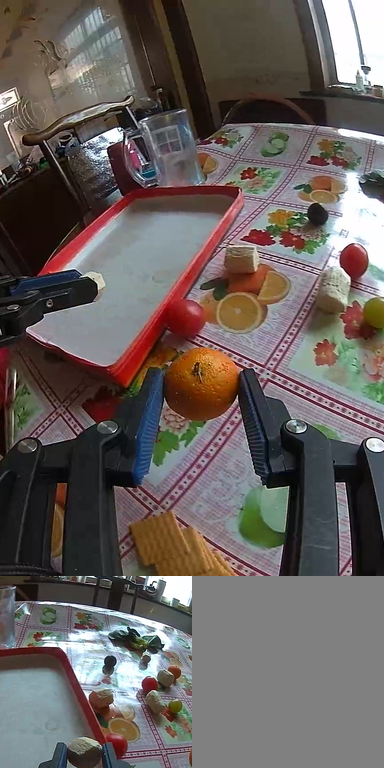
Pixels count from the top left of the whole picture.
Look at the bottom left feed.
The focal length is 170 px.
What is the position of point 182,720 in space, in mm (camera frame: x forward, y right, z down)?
(279, 159, 83)

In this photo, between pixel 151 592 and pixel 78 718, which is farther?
pixel 151 592

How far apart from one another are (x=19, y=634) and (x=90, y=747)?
395 mm

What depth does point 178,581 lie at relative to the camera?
1.624 m

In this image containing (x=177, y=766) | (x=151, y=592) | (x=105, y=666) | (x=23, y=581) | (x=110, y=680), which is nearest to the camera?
(x=177, y=766)

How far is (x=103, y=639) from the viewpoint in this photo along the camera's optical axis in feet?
1.594

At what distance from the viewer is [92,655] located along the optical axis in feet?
1.327

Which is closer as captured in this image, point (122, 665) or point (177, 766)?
point (177, 766)

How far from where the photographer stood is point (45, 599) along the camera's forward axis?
1.555m

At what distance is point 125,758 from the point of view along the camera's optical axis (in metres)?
0.195

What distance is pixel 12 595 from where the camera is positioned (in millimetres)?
283

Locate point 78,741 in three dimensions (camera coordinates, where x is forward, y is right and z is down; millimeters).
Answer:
(118, -13, 50)

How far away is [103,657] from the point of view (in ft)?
1.342

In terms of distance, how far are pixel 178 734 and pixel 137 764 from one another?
10.4 centimetres

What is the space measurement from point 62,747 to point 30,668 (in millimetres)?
232

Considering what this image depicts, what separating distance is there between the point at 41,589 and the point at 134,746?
1.685 m

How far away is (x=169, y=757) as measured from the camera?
206mm
